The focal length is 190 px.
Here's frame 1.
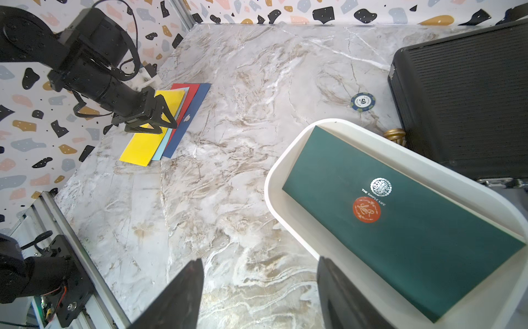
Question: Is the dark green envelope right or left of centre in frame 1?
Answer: Right.

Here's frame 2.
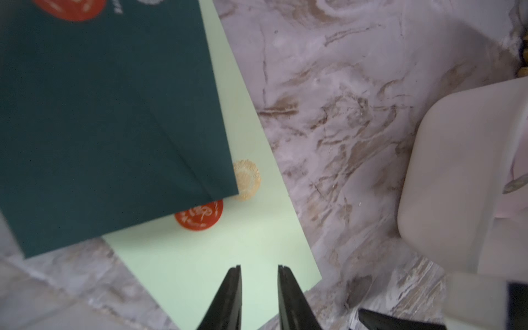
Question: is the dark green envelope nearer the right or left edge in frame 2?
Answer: Left.

